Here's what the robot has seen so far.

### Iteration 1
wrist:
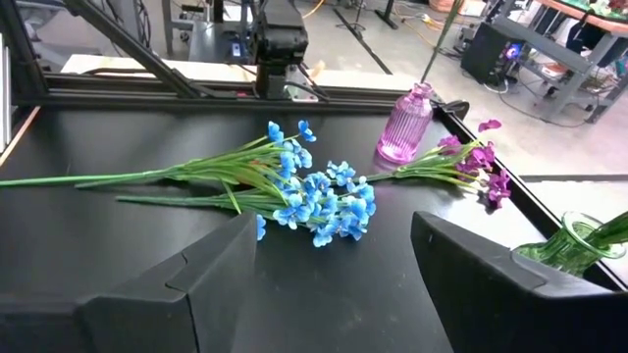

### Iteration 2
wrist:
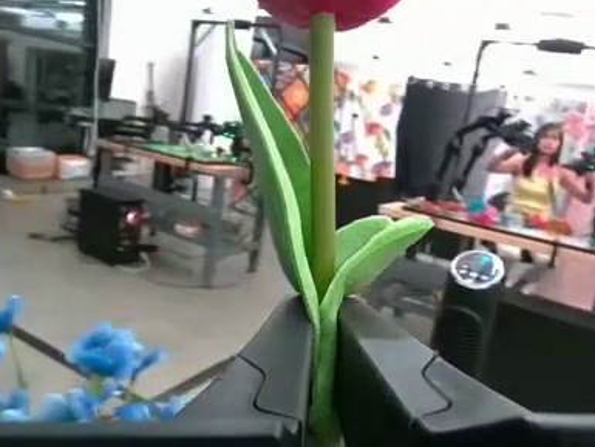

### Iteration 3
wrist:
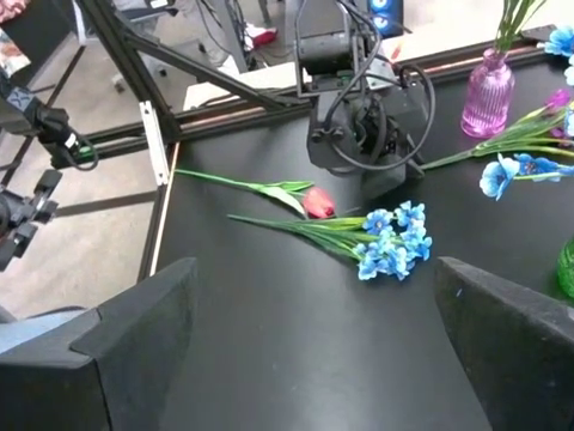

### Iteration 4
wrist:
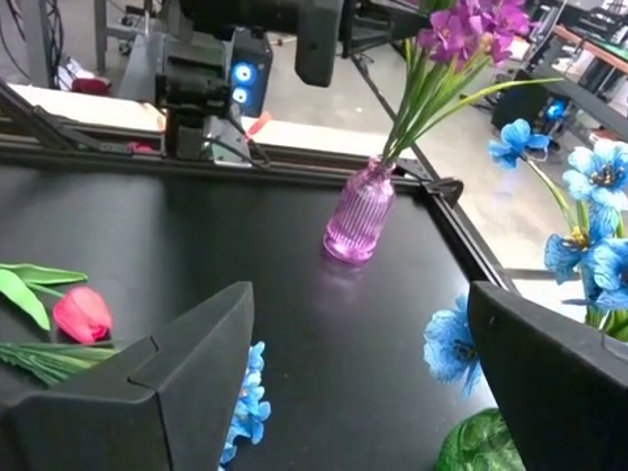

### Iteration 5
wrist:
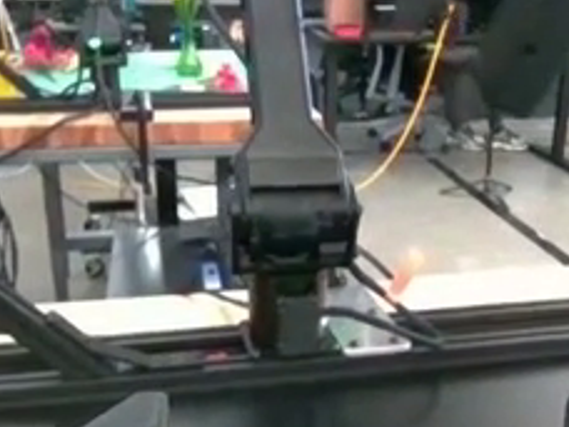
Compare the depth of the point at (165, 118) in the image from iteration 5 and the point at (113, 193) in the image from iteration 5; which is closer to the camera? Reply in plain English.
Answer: The point at (165, 118) in the image from iteration 5 is the nearer one.
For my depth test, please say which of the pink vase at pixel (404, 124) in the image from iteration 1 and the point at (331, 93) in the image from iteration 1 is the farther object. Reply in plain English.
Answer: The point at (331, 93) in the image from iteration 1 sits farther back.
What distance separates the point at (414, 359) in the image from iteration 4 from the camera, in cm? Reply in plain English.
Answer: It's about 42.8 centimeters away.
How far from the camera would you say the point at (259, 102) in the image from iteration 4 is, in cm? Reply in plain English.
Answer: About 216.2 centimeters from the camera.
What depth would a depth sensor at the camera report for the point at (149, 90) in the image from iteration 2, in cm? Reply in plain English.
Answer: About 500.4 centimeters.
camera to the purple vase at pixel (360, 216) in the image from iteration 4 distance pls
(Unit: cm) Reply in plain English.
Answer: Around 47.4 centimeters.
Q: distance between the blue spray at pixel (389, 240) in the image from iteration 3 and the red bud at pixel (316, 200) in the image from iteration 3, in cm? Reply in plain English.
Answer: Somewhere around 12.6 centimeters.
